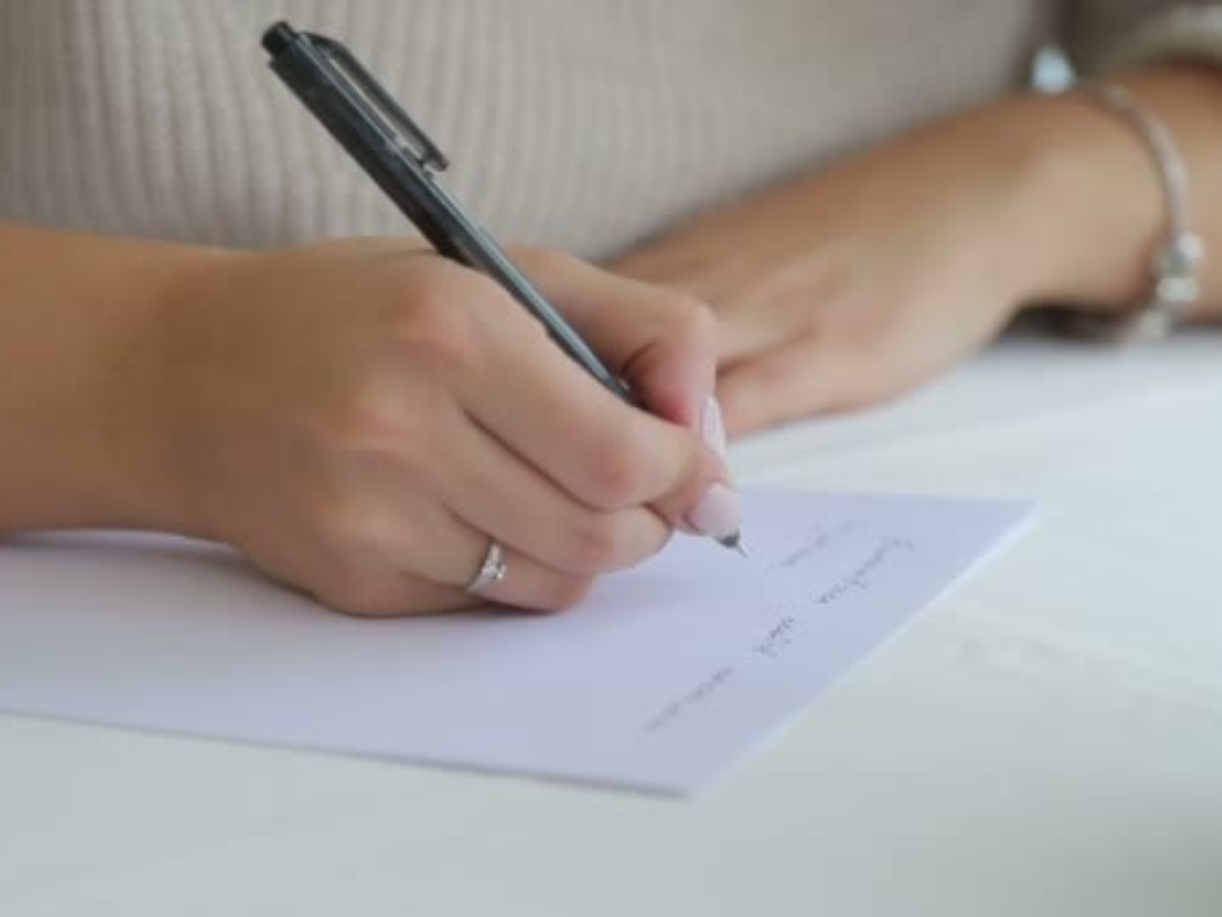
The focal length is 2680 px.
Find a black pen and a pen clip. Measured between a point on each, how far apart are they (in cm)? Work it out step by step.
Black pen: pixel (414, 178), depth: about 47.0 cm
Pen clip: pixel (381, 103), depth: about 47.7 cm
Offset in the image plane: about 1.5 cm
Depth offset = 47.7 - 47.0 = 0.7 cm
Straight-line distance = sqrt(offset in the image plane^2 + depth offset^2) = sqrt(1.5^2 + 0.7^2) = 1.7 cm
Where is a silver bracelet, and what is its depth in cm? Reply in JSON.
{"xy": [1175, 239], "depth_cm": 73.4}
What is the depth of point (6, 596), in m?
0.498
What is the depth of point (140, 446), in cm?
50.1
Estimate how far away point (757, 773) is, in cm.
41.9
